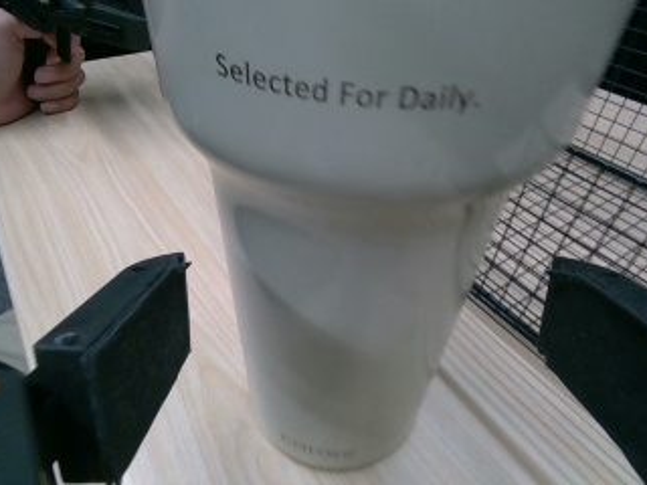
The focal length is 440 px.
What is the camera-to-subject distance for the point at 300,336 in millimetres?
122

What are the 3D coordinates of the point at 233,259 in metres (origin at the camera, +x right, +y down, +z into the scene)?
(-0.025, 0.005, 0.121)

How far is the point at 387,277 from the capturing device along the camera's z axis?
104 mm

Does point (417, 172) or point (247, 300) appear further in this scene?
point (247, 300)

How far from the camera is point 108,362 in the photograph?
0.064m

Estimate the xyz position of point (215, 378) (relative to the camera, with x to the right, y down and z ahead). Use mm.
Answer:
(-51, 64, 206)

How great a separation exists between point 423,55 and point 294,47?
19mm

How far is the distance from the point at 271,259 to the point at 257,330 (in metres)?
0.036

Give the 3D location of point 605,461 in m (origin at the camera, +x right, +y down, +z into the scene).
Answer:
(0.120, 0.093, 0.186)

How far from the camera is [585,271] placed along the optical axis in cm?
8.4

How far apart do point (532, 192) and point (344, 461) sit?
25.7 centimetres

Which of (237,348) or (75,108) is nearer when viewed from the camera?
(237,348)

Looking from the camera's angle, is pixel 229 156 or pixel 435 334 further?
pixel 435 334

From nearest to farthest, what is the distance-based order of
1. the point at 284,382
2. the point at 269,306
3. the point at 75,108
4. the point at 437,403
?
the point at 269,306, the point at 284,382, the point at 437,403, the point at 75,108

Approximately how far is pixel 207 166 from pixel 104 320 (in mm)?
292

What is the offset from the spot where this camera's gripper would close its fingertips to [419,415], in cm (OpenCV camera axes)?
(3.5, 7.2, 8.6)

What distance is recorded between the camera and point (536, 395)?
0.685 feet

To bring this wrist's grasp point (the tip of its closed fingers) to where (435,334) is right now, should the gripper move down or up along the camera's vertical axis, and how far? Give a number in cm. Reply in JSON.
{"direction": "down", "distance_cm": 2.1}

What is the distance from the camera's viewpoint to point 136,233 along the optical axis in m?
0.281

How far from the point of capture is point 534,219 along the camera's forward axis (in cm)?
31.0

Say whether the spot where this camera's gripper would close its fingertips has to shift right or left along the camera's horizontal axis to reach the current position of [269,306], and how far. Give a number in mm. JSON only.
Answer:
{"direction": "left", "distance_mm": 23}

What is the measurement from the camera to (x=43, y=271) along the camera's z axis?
252mm

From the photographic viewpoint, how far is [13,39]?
1.098 ft

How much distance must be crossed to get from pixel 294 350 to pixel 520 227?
0.756 ft

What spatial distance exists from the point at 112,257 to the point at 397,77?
0.244 m

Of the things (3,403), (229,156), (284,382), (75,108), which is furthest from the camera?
(75,108)

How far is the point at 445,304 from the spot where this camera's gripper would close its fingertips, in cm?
3.1
